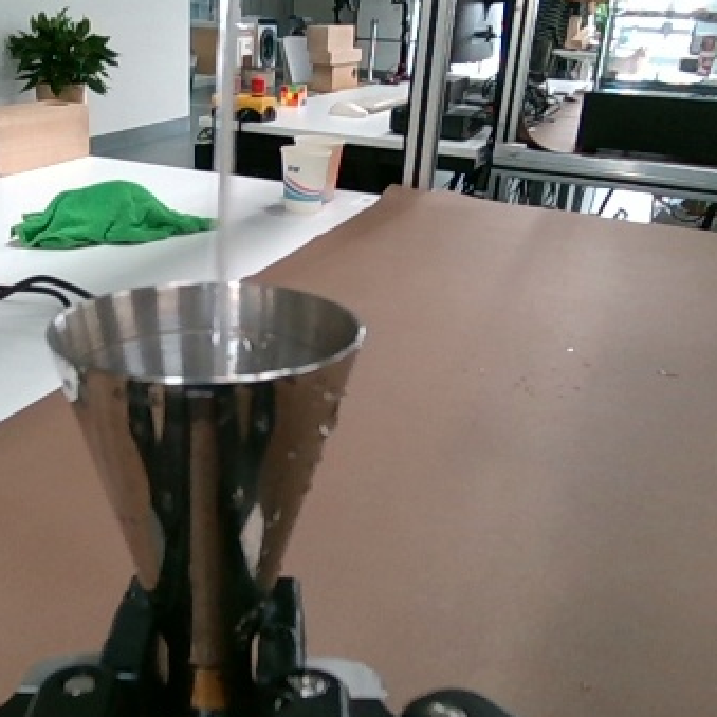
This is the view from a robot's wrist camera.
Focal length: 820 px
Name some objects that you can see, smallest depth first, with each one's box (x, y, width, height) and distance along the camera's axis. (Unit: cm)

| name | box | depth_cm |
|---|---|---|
| green cloth | [11, 180, 203, 70] | 98.2 |
| paper cup | [281, 144, 49, 70] | 114.6 |

